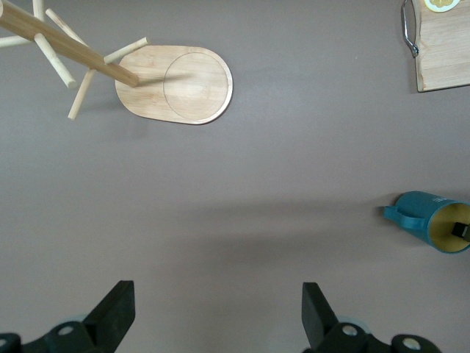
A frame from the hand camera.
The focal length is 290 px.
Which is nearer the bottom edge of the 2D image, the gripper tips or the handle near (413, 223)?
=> the gripper tips
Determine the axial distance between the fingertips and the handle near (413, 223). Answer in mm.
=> 271
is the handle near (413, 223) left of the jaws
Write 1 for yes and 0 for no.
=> 0
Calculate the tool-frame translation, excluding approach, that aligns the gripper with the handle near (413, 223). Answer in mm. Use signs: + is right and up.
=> 283, -30
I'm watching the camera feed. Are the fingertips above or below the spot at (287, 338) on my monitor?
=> above
